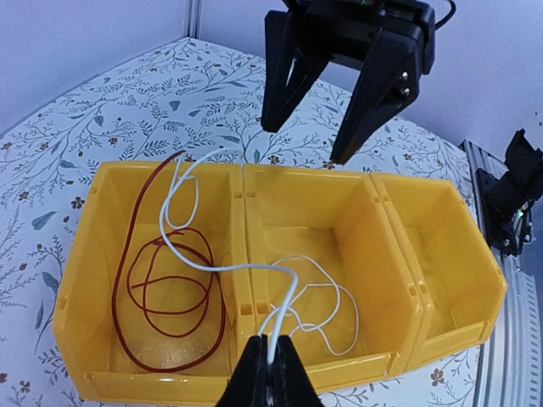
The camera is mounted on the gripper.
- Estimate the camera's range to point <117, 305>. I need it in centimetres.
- It's about 20.9 centimetres away.
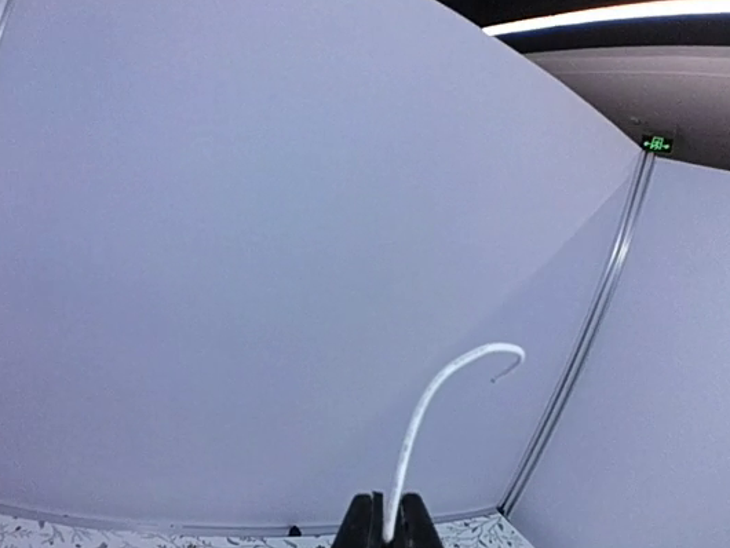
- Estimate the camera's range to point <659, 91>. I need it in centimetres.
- It's about 268.1 centimetres away.
